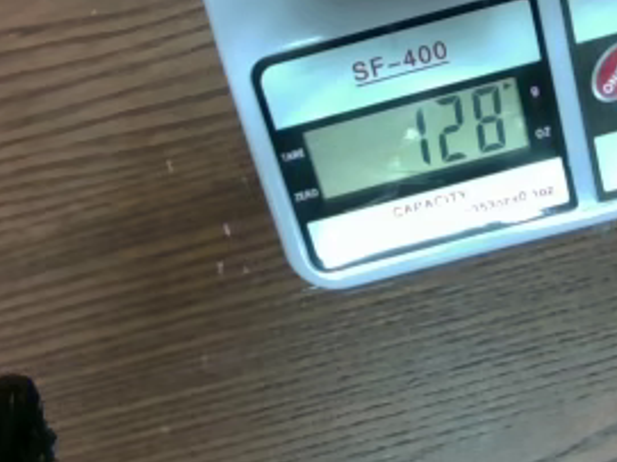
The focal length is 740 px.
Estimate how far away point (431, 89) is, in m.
0.176
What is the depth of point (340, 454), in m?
0.213
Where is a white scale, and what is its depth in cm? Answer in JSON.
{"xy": [517, 78], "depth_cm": 17.6}
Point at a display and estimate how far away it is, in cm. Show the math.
Pixel: (463, 126)
Edges: (314, 165), (523, 111)
Size in pixels = √((523 − 314)² + (165 − 111)²) = 216 px
Real size ≈ 5.2 cm
Distance = focal length × real size ÷ size in pixels = 740 × 5.2 ÷ 216 = 17.8 cm
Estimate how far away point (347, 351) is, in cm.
20.8
